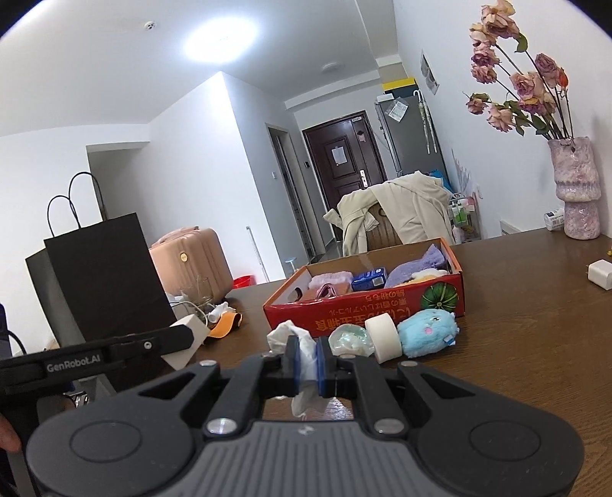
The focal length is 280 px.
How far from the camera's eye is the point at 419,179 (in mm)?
1126

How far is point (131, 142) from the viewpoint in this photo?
282.0 centimetres

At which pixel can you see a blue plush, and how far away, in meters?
[428,332], 0.314 meters

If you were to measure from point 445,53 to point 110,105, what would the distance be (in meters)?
3.17

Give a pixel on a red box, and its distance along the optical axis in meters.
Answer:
(363,306), 0.419 meters

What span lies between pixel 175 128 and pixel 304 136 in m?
2.37

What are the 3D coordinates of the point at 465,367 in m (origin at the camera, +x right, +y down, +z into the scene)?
(0.181, 0.106, 0.281)

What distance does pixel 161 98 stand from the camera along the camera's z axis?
2541 millimetres

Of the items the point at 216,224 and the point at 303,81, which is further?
the point at 303,81

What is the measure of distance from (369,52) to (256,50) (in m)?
1.56

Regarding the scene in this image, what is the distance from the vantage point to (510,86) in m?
0.65

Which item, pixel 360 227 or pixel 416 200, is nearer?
pixel 416 200

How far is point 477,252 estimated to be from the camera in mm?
596

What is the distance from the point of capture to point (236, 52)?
87.13 inches

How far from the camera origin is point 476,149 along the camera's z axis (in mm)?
1401

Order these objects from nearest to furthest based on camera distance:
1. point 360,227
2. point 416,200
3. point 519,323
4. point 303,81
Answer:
point 519,323, point 416,200, point 360,227, point 303,81

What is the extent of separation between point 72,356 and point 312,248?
408.7 cm

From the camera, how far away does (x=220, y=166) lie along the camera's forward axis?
9.561ft

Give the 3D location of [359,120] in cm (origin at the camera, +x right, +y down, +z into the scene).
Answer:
(84.5, -259.0, 418.8)
